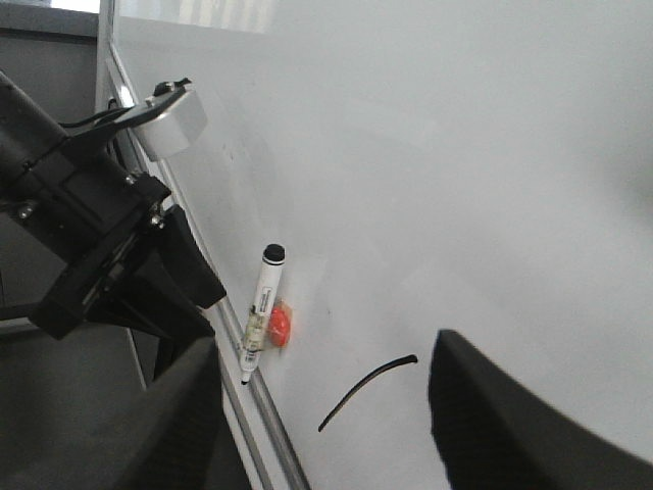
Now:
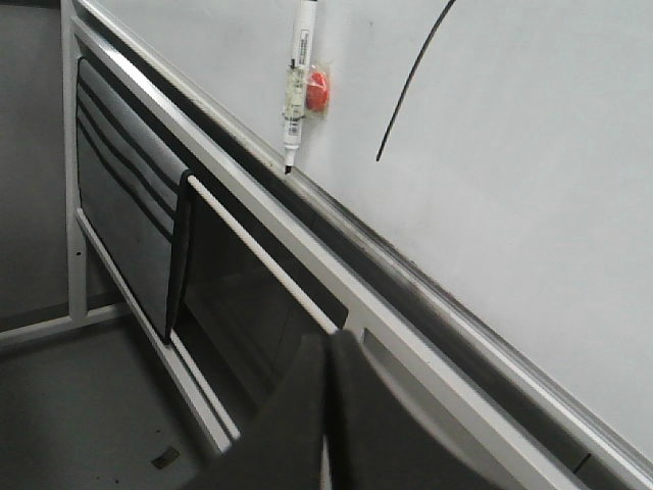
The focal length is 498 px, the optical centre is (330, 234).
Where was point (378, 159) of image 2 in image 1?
[319, 430]
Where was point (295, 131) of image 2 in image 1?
[251, 359]
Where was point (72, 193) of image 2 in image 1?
hidden
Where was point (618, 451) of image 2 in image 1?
out of view
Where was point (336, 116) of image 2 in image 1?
[292, 360]
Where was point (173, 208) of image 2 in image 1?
hidden
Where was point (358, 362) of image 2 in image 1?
on the gripper
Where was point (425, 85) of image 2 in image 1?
[364, 410]
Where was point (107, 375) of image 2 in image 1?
[110, 369]
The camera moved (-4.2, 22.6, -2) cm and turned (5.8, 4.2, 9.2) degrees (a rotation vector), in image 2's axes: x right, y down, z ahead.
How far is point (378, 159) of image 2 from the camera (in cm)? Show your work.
Same point in image 1: (319, 430)
Lens distortion: small
Corrected for the turn = (319, 430) rotated by (-5.8, -4.2, -9.2) degrees = (318, 493)
Shift in y = 493 - 159 = 334 px
Pixels from centre = 493 - 234 = 259 px
Depth = (focal length · move down - pixels from centre · move ahead) / shift = (498 · 22.6 - 259 · (-2)) / 334 = (11254.8 - (-518)) / 334 = 11772.8 / 334 = 35.2 cm
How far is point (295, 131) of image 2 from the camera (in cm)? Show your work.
Same point in image 1: (251, 359)
Lens distortion: small
Corrected for the turn = (251, 359) rotated by (-5.8, -4.2, -9.2) degrees = (236, 431)
Shift in y = 431 - 131 = 300 px
Pixels from centre = 431 - 234 = 197 px
Depth = (focal length · move down - pixels from centre · move ahead) / shift = (498 · 22.6 - 197 · (-2)) / 300 = (11254.8 - (-394)) / 300 = 11648.8 / 300 = 38.8 cm
